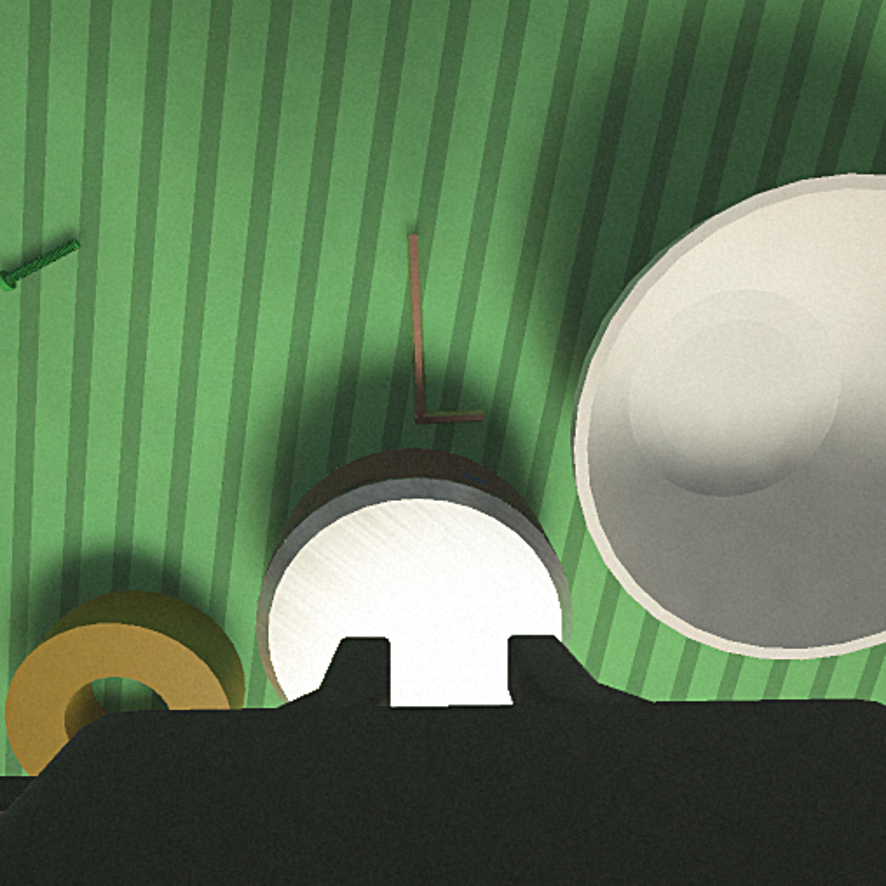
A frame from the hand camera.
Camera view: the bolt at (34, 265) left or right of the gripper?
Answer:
Left.
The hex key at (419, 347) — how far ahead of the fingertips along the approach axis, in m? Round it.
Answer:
~0.07 metres.
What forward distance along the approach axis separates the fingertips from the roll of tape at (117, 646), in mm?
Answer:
~69 millimetres.
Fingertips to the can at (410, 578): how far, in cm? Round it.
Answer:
~5 centimetres.
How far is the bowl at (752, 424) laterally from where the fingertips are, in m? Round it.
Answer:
0.09 metres to the right.
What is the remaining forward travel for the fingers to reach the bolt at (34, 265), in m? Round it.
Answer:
~0.06 metres.
